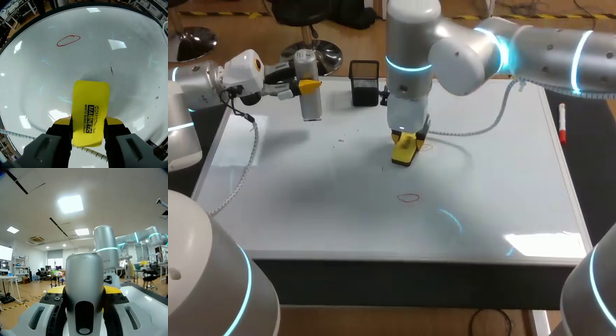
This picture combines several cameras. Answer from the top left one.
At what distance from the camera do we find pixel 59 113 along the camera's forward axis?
4.80 inches

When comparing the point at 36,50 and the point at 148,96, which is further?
the point at 36,50

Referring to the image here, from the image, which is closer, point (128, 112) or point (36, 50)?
point (128, 112)

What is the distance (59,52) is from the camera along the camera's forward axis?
131 mm

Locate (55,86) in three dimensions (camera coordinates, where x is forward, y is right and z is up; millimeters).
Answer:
(126, -51, -3)

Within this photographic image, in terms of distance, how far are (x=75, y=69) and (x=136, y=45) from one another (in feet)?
0.499

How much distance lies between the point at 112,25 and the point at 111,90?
6.19 inches

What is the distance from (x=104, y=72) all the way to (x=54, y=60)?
0.316ft

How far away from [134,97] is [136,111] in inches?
1.17

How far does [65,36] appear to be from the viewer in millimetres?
134

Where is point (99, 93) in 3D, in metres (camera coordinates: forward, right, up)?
(0.096, 0.021, -0.013)

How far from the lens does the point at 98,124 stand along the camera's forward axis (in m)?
0.092

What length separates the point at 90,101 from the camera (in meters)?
0.094

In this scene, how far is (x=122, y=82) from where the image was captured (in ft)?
0.395

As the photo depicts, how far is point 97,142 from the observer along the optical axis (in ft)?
0.292

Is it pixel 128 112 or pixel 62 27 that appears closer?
pixel 128 112

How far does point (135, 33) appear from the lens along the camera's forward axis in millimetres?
127

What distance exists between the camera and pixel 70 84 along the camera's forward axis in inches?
4.92

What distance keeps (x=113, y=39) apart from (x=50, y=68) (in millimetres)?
142

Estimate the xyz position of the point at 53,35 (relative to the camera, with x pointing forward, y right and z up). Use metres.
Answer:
(0.136, -0.073, 0.115)

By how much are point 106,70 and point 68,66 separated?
0.067 meters
